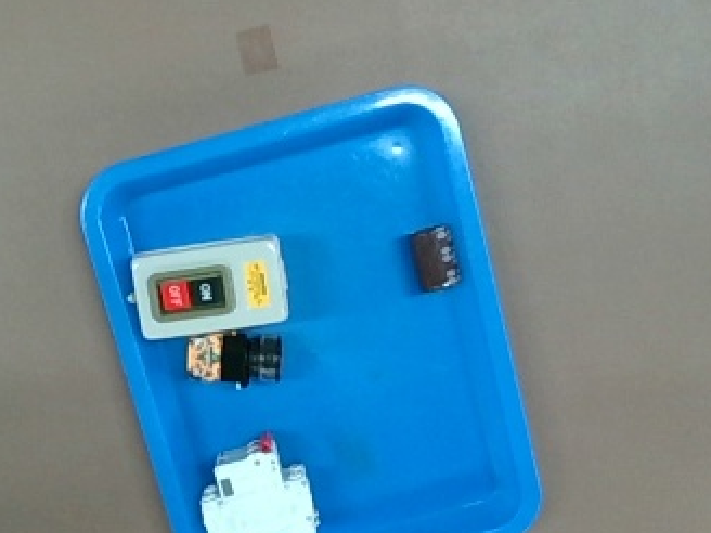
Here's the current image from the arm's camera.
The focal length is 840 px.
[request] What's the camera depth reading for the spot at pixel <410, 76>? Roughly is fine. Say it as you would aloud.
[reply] Twenty-four inches
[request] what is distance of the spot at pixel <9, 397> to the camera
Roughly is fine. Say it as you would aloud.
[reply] Twenty-three inches
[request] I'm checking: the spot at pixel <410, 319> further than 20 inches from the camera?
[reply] Yep
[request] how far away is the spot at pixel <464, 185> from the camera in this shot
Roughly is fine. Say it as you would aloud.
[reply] Twenty-three inches
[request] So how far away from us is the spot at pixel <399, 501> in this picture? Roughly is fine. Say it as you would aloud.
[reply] Twenty-five inches
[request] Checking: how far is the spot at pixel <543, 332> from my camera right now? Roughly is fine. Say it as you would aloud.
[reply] Twenty-five inches
